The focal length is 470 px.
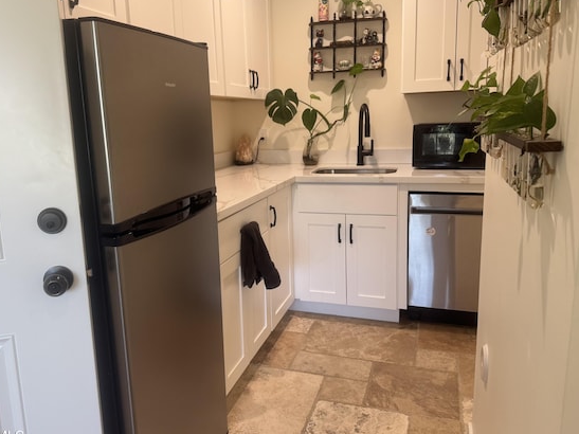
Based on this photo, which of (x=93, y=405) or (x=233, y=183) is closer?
(x=93, y=405)

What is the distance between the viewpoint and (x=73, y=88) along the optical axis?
1.09 meters

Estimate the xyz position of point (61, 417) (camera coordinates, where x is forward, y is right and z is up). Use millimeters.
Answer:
(1161, -568, -500)

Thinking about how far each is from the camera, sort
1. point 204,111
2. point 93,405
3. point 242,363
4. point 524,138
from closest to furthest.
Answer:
point 524,138 < point 93,405 < point 204,111 < point 242,363

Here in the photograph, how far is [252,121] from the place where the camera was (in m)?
3.51

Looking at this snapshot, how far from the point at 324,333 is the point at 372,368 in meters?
0.45

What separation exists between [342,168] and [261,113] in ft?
2.48

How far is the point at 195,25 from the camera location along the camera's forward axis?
225 centimetres

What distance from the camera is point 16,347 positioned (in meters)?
1.09

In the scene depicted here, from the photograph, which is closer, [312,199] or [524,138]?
[524,138]

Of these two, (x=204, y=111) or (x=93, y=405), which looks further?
(x=204, y=111)

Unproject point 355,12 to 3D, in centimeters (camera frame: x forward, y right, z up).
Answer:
(313, 44, 139)

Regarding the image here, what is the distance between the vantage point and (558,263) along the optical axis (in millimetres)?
693

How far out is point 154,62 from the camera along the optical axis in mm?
1271

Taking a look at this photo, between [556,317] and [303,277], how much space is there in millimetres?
2327

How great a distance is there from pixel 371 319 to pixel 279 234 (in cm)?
85

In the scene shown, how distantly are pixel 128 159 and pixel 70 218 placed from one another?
21 cm

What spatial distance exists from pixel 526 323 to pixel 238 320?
4.60 feet

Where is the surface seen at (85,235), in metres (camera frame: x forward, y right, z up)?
(1.17, -0.52, -0.05)

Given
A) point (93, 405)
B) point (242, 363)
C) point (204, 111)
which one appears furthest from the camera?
point (242, 363)

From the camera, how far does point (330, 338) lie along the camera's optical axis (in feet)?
9.08

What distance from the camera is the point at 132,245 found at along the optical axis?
122 centimetres

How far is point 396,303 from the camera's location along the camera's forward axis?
284 cm
